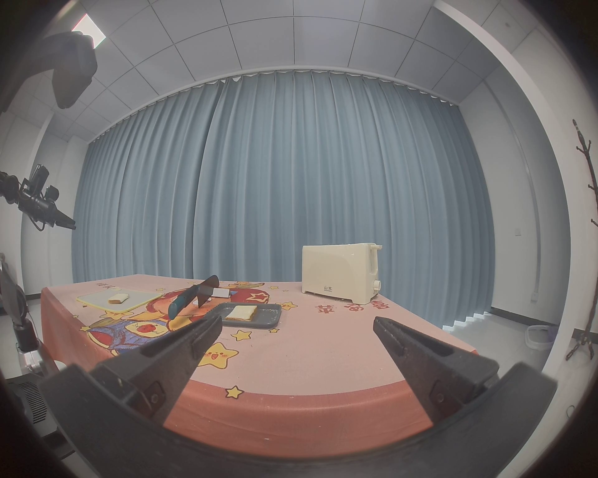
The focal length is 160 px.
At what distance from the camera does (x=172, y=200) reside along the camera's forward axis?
3.967 feet

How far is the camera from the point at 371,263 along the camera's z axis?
1.359 feet

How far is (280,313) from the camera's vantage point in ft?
1.111

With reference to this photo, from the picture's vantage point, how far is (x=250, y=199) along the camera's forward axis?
4.064 feet

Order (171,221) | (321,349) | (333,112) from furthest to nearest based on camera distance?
(333,112), (171,221), (321,349)

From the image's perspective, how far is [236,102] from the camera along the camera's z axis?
4.191 feet

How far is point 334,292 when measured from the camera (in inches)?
17.48

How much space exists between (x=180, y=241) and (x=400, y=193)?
6.392ft

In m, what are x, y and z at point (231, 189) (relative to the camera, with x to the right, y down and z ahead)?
(-0.559, -0.422, 1.273)

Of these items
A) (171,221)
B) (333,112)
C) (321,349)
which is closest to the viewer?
(321,349)

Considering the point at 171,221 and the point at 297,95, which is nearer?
the point at 171,221

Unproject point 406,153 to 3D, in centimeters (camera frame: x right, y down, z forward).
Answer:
(102.7, -81.7, 125.8)

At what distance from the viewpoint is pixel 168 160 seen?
1.256m

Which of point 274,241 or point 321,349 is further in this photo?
point 274,241

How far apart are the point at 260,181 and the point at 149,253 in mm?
1307

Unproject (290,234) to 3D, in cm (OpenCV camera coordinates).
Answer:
(-6.2, -4.0, 121.5)

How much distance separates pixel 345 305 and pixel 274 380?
0.958 ft

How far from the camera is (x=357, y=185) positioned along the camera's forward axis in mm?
1251

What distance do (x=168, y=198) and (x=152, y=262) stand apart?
0.640 metres

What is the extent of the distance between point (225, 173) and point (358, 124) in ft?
4.212

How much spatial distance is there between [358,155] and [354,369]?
1483mm

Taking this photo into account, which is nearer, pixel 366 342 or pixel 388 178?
pixel 366 342

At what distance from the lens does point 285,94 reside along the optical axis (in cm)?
132.6
